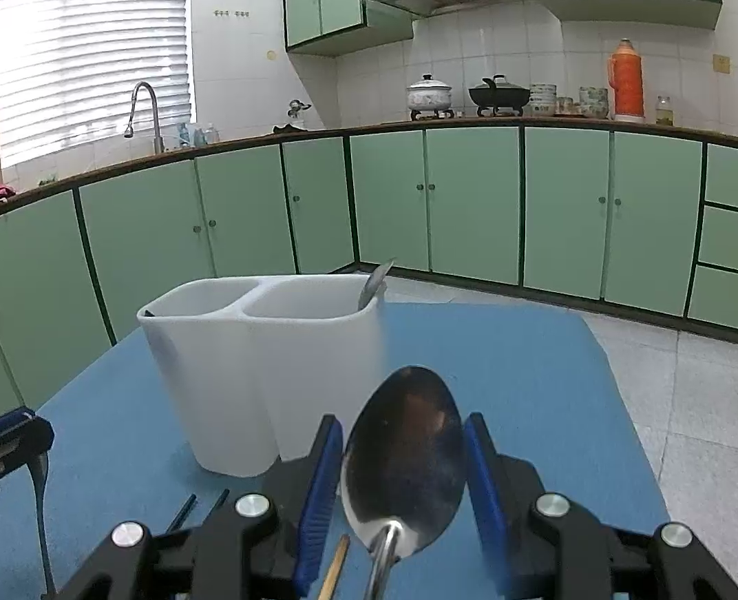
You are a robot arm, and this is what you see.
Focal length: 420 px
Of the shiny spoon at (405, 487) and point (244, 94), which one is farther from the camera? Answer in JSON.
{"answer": "point (244, 94)"}
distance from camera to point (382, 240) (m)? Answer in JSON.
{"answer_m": 2.18}
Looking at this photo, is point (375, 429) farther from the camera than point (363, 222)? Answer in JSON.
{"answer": false}
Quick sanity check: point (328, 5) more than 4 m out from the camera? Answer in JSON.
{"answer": false}
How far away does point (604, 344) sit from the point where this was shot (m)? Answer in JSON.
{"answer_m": 1.33}
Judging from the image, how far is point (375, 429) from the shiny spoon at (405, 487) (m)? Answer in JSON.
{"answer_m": 0.02}
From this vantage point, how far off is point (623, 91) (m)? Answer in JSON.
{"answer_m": 1.23}
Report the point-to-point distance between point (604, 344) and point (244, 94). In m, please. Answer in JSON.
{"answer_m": 2.19}
